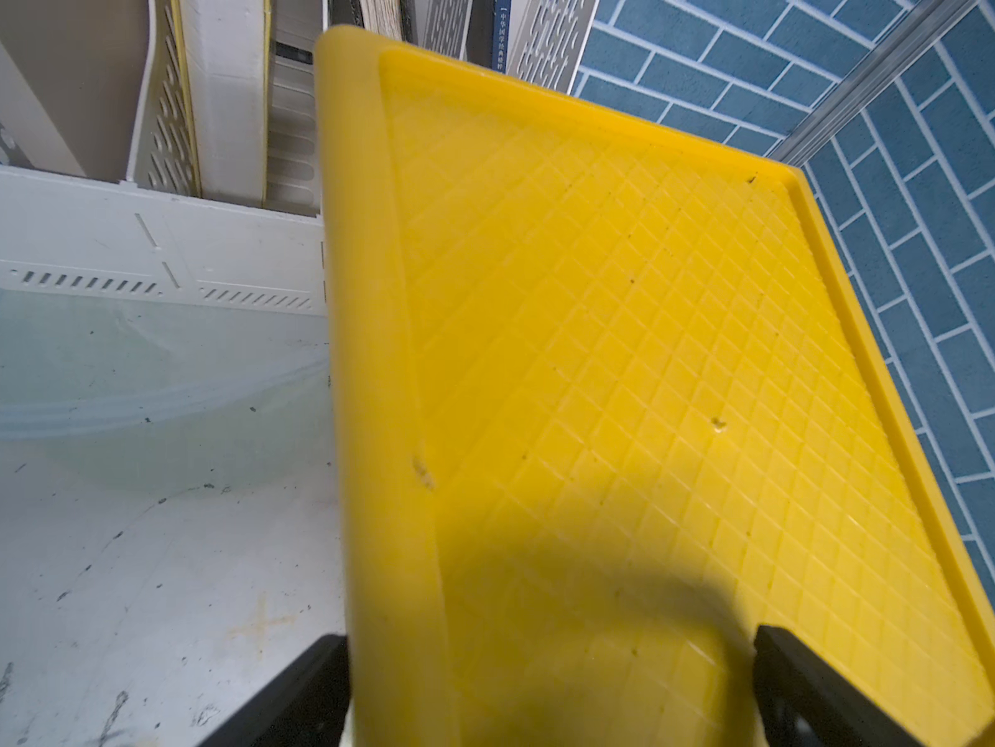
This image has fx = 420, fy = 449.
Input: How far from the tips of my gripper is the pulled-out yellow plastic drawer @ (636, 473) (m)?
Output: 0.040 meters
